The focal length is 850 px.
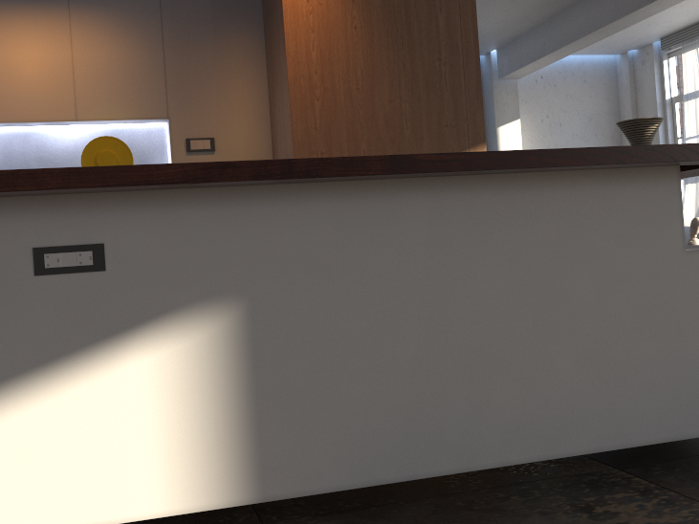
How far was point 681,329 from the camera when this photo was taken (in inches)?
97.7

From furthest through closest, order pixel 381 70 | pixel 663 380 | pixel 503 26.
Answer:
pixel 503 26 → pixel 381 70 → pixel 663 380

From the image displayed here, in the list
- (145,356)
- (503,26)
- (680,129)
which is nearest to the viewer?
(145,356)

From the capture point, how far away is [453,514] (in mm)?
2285

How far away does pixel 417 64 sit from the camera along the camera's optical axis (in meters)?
4.50

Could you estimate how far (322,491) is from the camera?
86.4 inches

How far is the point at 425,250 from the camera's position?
2275mm

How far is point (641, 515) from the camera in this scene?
217 cm

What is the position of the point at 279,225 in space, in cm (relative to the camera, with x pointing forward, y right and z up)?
(217, -18, 9)

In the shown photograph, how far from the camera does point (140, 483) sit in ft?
6.81

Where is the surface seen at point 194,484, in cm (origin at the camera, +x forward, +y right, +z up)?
(211, -38, -55)

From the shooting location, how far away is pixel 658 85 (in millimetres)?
14536

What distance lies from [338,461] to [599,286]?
0.89 meters

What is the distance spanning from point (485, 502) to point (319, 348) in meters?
0.66

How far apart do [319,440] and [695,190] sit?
1281cm

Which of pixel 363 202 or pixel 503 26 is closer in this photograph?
pixel 363 202

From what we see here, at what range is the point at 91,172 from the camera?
1.93 meters

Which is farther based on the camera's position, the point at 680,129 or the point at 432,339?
the point at 680,129

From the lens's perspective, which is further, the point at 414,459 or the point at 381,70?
the point at 381,70

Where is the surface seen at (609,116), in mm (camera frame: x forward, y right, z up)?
(15363, 4742, 2660)

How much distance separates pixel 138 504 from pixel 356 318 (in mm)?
706

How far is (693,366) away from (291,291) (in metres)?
1.23

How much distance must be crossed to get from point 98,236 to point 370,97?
2.61 metres
